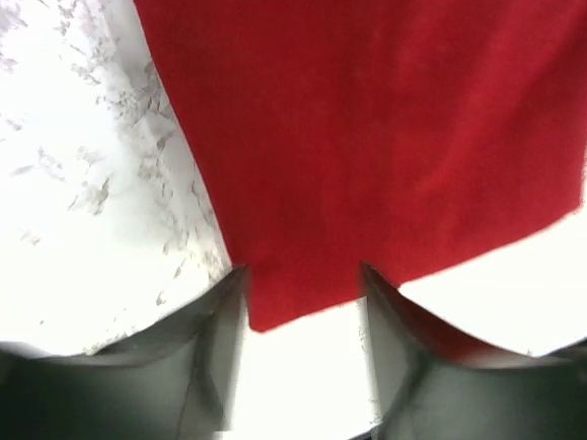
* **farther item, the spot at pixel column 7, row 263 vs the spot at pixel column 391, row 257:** spot at pixel column 391, row 257
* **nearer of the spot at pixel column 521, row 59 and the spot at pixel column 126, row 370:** spot at pixel column 126, row 370
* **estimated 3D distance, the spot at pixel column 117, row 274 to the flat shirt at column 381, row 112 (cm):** 12.2
